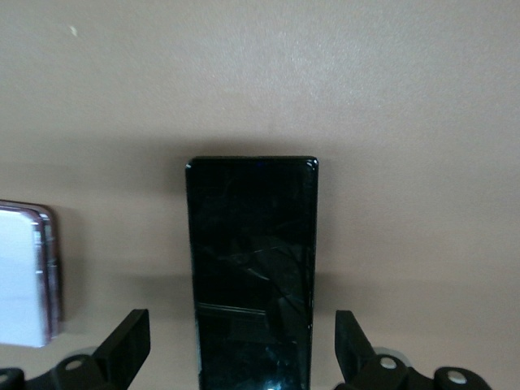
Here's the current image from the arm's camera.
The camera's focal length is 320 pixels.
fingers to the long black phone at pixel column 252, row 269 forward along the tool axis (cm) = 0.9
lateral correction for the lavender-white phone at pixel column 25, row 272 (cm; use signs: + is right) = -12.2
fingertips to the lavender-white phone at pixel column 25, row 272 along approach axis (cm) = 1.2
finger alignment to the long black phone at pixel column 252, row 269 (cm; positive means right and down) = +0.5, -2.3
